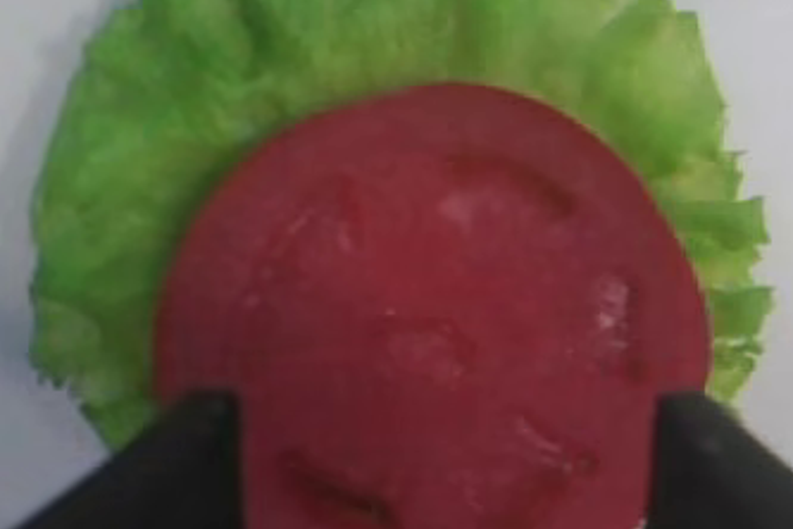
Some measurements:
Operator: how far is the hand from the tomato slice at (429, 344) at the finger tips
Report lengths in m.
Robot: 0.05 meters.
